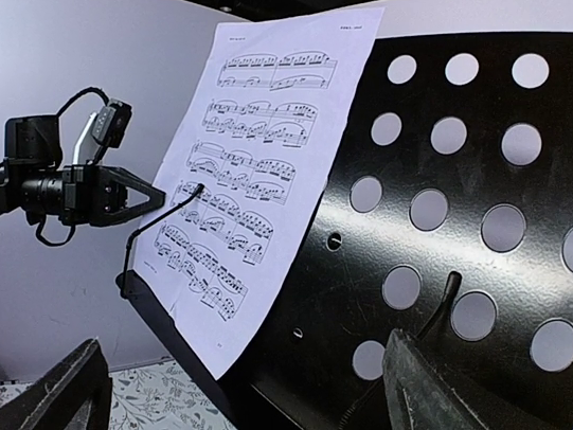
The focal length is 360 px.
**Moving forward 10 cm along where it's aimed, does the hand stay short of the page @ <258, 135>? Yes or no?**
Yes

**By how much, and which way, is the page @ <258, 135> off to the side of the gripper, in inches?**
Should be 0.5 in to the right.

